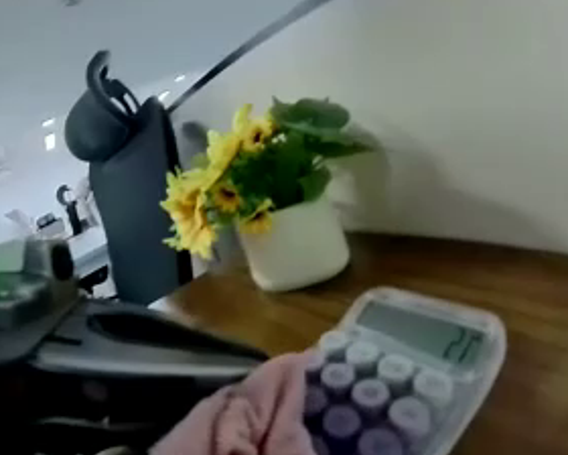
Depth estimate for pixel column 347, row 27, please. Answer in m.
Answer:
0.308
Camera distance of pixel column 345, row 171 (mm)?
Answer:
382
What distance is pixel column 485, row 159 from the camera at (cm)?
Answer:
26.2
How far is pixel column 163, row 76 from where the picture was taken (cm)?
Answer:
381.0
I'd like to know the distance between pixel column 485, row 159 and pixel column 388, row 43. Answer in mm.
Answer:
137
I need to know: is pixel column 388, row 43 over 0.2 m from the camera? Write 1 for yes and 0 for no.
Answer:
1
